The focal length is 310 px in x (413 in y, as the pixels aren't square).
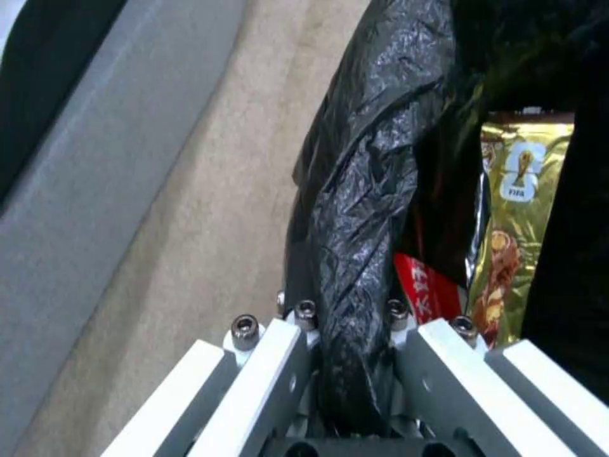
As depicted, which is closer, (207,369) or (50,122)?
(207,369)

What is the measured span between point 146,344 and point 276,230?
0.21 metres

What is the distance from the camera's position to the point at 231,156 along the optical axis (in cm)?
52.9

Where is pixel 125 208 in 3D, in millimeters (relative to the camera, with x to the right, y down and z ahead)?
(-258, -25, 438)

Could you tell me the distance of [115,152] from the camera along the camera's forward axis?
388 millimetres

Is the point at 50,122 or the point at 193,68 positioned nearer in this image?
the point at 50,122

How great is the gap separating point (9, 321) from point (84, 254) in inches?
3.54

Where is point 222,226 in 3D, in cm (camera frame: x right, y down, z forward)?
(-13.0, -0.6, 48.2)

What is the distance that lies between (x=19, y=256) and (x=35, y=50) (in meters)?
0.15

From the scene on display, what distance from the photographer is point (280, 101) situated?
1.866 ft

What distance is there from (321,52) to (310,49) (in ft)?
0.08

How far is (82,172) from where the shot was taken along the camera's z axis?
0.35 metres

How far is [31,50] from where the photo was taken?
0.837 ft

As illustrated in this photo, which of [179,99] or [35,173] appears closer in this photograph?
[35,173]

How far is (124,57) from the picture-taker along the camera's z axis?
0.36 meters

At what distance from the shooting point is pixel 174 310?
438 millimetres

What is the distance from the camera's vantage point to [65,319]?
1.285 ft

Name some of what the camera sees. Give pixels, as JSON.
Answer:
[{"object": "gold-brown candy wrapper", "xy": [521, 222]}, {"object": "crinkly black bag", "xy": [365, 209]}, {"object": "red-white snack bag", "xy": [427, 287]}]
